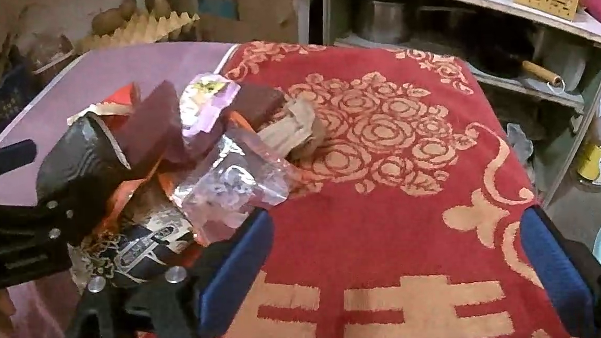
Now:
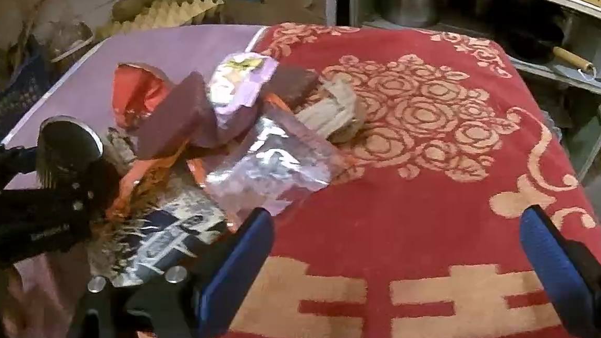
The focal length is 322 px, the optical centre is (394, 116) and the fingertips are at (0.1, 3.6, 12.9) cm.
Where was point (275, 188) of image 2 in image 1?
[237, 201]
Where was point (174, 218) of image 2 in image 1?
[146, 230]
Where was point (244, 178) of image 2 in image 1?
[208, 193]
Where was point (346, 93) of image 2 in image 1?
[306, 112]
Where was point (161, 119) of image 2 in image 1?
[136, 134]
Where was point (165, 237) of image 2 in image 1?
[138, 247]
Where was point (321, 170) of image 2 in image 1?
[280, 185]
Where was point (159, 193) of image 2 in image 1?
[132, 207]
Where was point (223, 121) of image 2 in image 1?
[187, 142]
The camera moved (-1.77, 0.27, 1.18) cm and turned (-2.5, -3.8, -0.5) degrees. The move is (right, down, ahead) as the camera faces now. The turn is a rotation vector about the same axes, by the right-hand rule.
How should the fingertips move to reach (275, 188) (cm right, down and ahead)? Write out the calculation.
Match in image 1: (237, 201)
Lens distortion: too large to triangulate
Depth ≈ 18.9 cm
Right of the camera ≈ -7.5 cm
Down from the camera ≈ 4.5 cm
Offset = (right, down, depth) − fingertips = (-7.5, 4.5, 18.9) − (0.1, 3.6, 12.9) = (-7.6, 0.9, 6.0) cm
Between the fingers? no
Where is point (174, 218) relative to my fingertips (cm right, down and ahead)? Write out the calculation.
Match in image 1: (146, 230)
Lens distortion: too large to triangulate
Depth ≈ 15.7 cm
Right of the camera ≈ -13.7 cm
Down from the camera ≈ 6.3 cm
Offset = (right, down, depth) − fingertips = (-13.7, 6.3, 15.7) − (0.1, 3.6, 12.9) = (-13.8, 2.7, 2.8) cm
Between the fingers? no
